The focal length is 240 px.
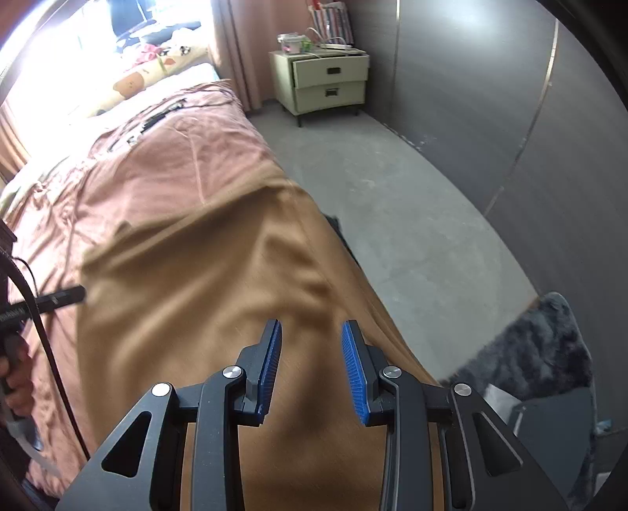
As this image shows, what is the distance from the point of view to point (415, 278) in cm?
81.0

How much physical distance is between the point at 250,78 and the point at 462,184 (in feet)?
4.642

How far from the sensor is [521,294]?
740 mm

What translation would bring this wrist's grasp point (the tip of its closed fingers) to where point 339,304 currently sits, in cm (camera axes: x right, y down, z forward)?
(1.5, -1.3, 3.2)

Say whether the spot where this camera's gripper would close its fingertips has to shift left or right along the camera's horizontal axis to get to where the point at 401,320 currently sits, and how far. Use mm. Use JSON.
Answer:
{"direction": "right", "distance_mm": 271}

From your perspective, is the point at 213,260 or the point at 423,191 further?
the point at 423,191

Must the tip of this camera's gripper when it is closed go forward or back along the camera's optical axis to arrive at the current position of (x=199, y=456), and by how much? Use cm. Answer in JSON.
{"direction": "back", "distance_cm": 8.5}

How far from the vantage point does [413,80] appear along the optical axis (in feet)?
3.241

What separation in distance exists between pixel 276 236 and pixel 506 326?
90.4 centimetres

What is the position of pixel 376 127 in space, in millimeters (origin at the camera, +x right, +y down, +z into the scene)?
(392, -892, 1367)

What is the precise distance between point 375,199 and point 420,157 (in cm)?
49.1

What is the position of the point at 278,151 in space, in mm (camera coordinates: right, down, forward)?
(-191, -622, 1224)

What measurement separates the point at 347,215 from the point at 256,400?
938 millimetres

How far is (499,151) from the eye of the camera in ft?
2.634

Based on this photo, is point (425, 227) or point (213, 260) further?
point (425, 227)

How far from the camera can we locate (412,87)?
3.363ft

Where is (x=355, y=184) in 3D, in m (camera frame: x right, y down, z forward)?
(0.185, -0.373, 1.065)

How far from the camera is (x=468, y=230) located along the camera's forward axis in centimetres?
92.1

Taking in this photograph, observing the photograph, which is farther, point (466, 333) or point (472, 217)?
point (472, 217)

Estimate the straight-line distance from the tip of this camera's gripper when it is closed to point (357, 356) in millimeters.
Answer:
43

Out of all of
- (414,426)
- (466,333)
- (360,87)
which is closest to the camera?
(414,426)

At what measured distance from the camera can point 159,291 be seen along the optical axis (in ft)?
0.580

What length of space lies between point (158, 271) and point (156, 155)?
1.217 ft

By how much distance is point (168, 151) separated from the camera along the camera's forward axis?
39.2 cm

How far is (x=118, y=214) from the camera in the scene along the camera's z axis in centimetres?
33.9

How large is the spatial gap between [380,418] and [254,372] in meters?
0.046

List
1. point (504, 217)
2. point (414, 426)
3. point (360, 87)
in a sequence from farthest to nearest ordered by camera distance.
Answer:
point (360, 87) → point (504, 217) → point (414, 426)
